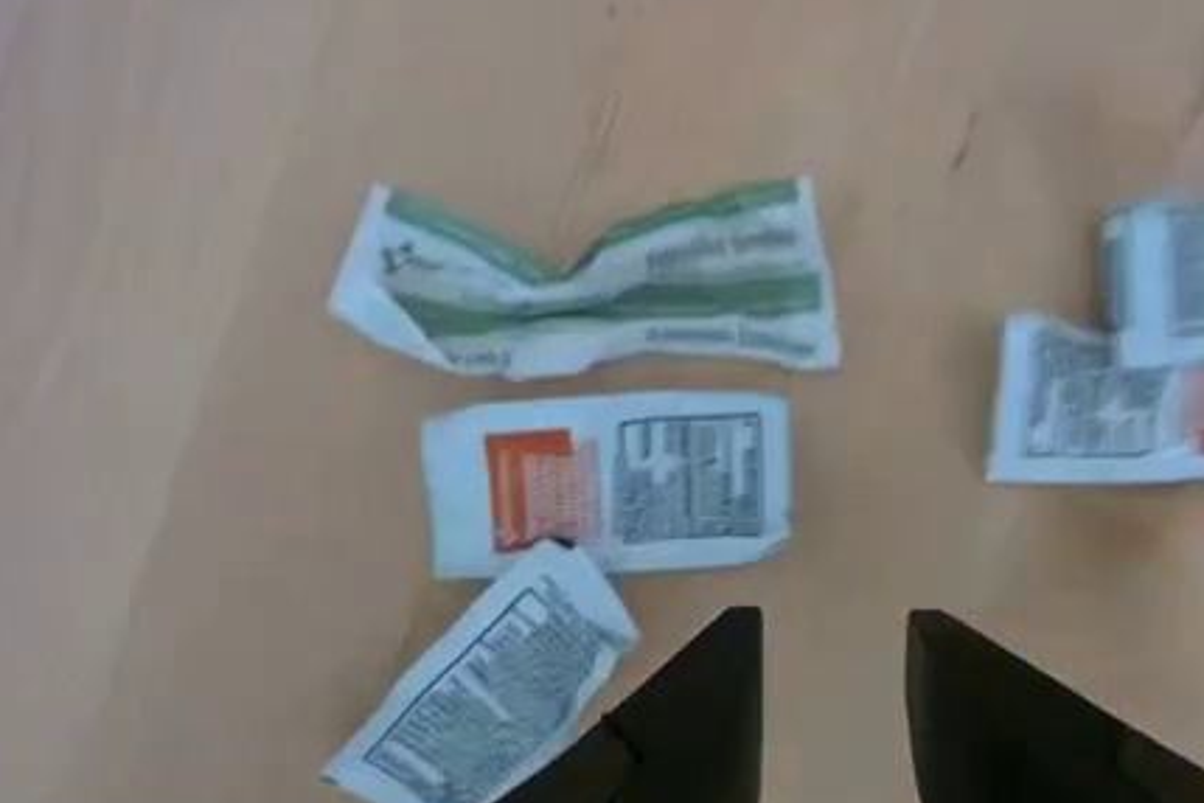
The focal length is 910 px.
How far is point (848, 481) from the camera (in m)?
0.15
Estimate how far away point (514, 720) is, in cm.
15.4
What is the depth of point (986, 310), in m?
0.15
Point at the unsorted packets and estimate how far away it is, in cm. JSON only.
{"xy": [610, 484], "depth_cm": 15.0}
